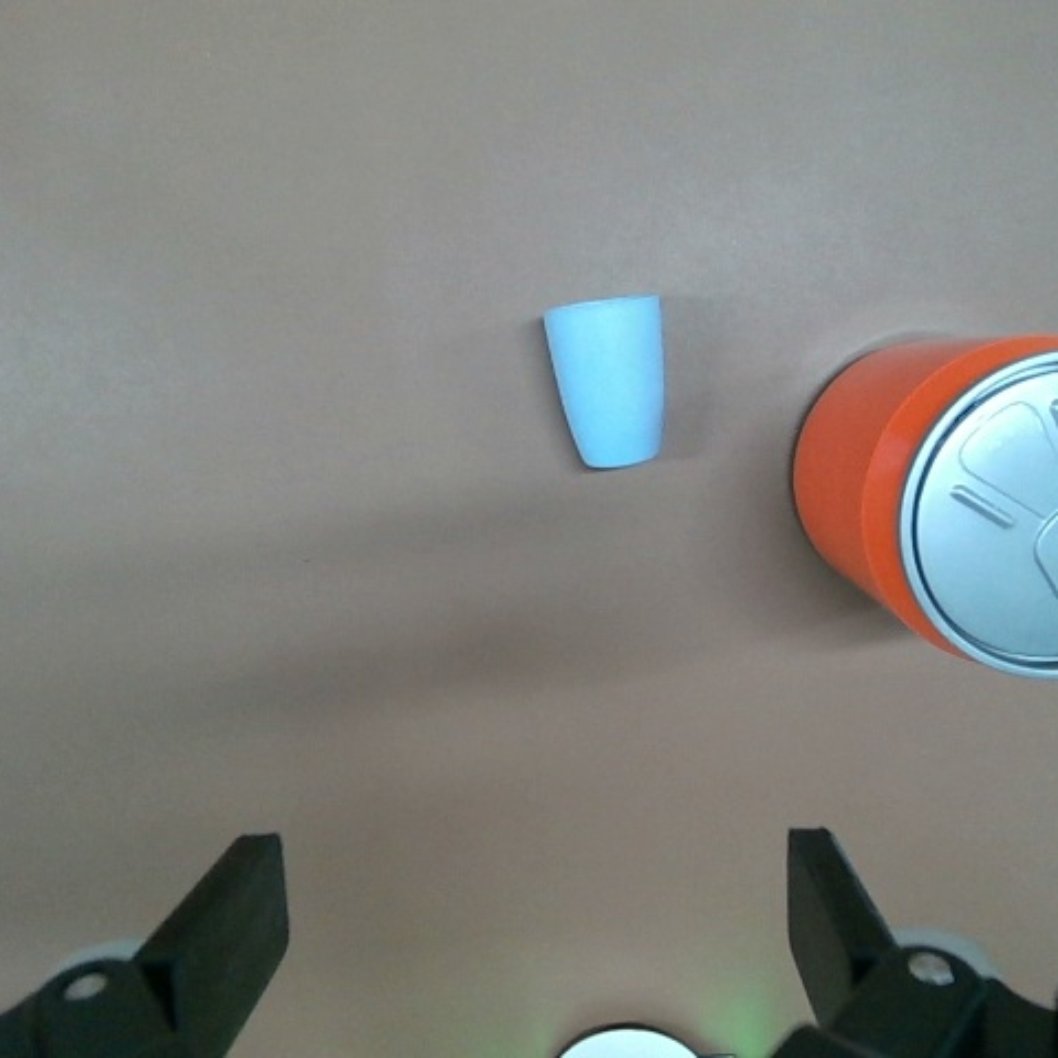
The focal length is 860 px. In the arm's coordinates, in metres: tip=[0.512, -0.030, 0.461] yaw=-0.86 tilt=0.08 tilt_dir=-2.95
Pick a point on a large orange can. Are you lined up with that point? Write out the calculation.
Large orange can: pixel (986, 497)
Spot straight below the gripper: (597, 496)
Offset right in the image ≈ 0.195 m
Offset up in the image ≈ 0.027 m
Image right, in the arm's axes = (cos(yaw), sin(yaw)) = (cos(-0.86), sin(-0.86)) = (0.652, -0.758)
Image up, in the arm's axes = (-sin(yaw), cos(yaw)) = (0.758, 0.652)
Move = offset right × image right + offset up × image up = 0.195 × (0.652, -0.758) + 0.027 × (0.758, 0.652) = (0.148, -0.130) m
New position = tip + move = (0.512, -0.030) + (0.148, -0.130) = (0.660, -0.160) m
Distance to move = √(0.148² + (-0.130)²) = 0.197 m
Lined up (within 0.02 m)? 0.197 ≥ 0.02, so no
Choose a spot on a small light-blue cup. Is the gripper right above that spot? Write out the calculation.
Small light-blue cup: pixel (607, 380)
Spot straight below the gripper: (597, 496)
Offset right in the image ≈ 0.009 m
Offset up in the image ≈ 0.084 m
Image right, in the arm's axes = (cos(yaw), sin(yaw)) = (cos(-0.86), sin(-0.86)) = (0.652, -0.758)
Image up, in the arm's axes = (-sin(yaw), cos(yaw)) = (0.758, 0.652)
Move = offset right × image right + offset up × image up = 0.009 × (0.652, -0.758) + 0.084 × (0.758, 0.652) = (0.070, 0.048) m
New position = tip + move = (0.512, -0.030) + (0.070, 0.048) = (0.582, 0.018) m
Distance to move = √(0.070² + 0.048²) = 0.085 m
Lined up (within 0.02 m)? 0.085 ≥ 0.02, so no
